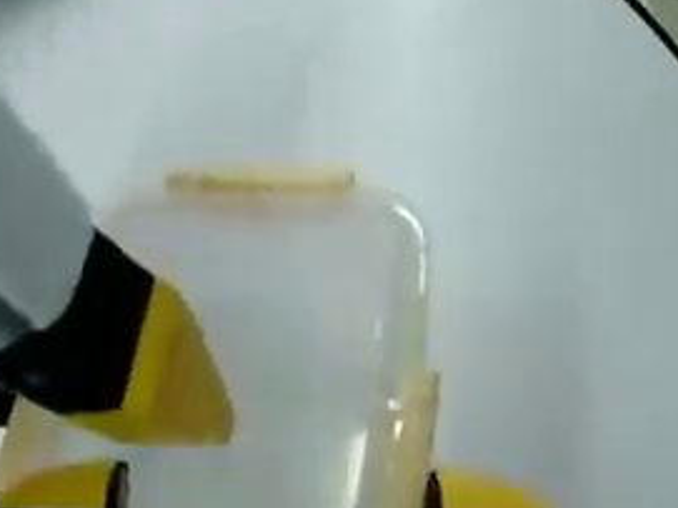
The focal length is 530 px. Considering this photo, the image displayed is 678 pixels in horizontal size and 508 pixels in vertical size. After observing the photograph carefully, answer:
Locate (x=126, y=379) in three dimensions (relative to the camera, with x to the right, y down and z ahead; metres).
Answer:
(-0.033, 0.020, 0.076)

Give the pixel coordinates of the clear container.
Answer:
(271, 459)

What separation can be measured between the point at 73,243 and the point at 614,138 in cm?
26.3

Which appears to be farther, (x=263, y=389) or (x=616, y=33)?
(x=616, y=33)

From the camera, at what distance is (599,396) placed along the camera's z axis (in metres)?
0.185

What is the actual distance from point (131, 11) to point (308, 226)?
0.266 metres

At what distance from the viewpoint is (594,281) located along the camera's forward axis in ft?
0.686

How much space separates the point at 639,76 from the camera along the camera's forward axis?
268 millimetres

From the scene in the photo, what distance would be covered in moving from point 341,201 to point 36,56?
30.2 cm

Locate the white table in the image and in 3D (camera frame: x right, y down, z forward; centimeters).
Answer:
(484, 108), at (7.8, -7.5, 26.4)

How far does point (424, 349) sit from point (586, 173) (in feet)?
0.394

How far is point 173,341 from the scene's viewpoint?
8.6 cm

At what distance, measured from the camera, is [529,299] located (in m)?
0.210

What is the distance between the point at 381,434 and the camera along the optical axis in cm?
18.9

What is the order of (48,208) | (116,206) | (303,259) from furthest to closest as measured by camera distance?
(116,206) → (303,259) → (48,208)

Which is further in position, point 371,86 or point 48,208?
point 371,86

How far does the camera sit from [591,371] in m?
0.190

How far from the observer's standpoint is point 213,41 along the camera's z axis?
32.4 cm

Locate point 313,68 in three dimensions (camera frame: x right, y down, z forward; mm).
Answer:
(-13, -108, 296)
